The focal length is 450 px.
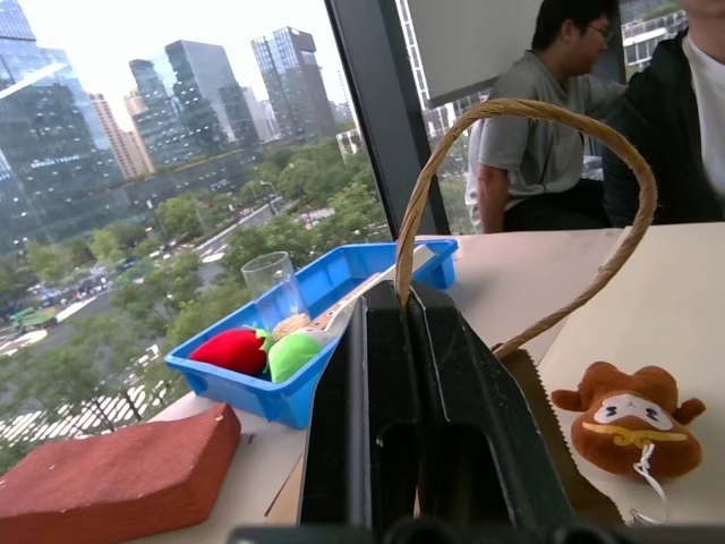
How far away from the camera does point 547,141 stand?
1.254 m

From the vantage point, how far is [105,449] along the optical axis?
420 mm

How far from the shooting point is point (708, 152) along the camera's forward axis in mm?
754

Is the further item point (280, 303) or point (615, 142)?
point (280, 303)

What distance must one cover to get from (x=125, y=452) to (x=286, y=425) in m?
0.145

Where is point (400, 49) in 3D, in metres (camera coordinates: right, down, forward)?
(0.107, -0.618, 1.199)

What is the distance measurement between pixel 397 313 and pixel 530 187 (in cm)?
136.7

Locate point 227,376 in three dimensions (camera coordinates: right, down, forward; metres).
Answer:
(-0.132, 0.098, 0.442)

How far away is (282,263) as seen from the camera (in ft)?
1.782

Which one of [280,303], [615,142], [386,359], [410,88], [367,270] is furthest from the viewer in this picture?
[410,88]

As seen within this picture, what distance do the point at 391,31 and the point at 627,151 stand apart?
126.1 centimetres

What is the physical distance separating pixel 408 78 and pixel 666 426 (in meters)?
1.158

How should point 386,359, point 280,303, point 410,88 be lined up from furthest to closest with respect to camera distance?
1. point 410,88
2. point 280,303
3. point 386,359

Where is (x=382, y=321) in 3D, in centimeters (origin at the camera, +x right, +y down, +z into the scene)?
(0.4, 0.7, 7.4)

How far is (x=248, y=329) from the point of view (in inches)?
21.35

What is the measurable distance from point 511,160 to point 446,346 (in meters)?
1.261

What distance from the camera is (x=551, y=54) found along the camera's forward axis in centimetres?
120.6

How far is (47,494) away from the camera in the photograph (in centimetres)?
37.6

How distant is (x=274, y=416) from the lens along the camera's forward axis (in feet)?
1.417

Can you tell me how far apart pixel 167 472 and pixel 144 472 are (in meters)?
0.025

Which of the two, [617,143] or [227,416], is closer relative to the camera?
[617,143]

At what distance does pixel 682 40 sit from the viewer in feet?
2.515

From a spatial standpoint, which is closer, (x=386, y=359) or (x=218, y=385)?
(x=386, y=359)
